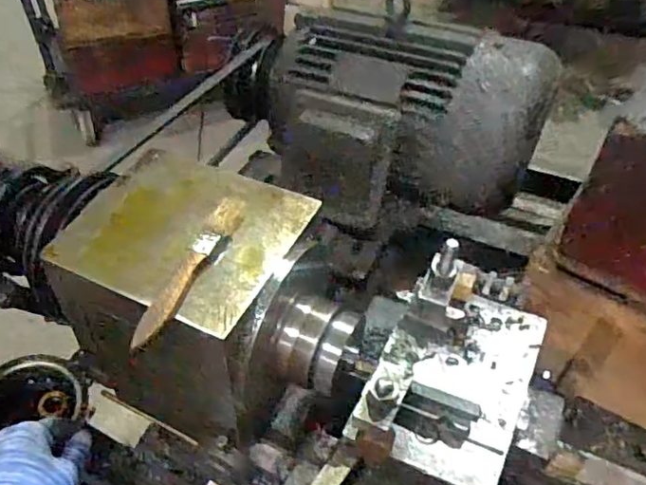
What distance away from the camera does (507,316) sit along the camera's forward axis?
53.3 centimetres

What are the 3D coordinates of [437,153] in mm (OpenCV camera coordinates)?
(118, -94, 677)

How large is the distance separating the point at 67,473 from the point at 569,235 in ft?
1.637

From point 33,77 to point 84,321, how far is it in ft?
6.323

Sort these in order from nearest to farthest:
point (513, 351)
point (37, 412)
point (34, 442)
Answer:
point (34, 442)
point (513, 351)
point (37, 412)

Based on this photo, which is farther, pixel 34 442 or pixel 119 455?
pixel 119 455

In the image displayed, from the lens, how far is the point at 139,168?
1.700ft

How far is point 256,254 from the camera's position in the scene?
44.1 centimetres

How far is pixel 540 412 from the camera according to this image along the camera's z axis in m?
0.532

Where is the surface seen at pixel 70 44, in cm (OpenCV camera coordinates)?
(-95.3, -74.1, 216.5)

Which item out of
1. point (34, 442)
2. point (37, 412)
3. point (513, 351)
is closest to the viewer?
point (34, 442)

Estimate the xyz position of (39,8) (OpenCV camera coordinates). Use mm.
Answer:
(-1083, -886, 2185)

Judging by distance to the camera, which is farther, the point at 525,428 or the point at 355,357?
the point at 525,428

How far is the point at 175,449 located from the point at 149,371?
174 millimetres

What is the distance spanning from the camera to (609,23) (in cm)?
115.7

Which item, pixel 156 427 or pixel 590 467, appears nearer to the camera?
pixel 590 467

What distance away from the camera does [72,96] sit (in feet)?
7.368

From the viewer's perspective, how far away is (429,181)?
69.8 centimetres

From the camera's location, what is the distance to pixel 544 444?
0.514m

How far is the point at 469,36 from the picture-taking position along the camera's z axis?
0.684 m

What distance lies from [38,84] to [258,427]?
2020 millimetres

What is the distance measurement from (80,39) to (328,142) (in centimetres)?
188.4

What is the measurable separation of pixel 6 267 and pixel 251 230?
0.912ft
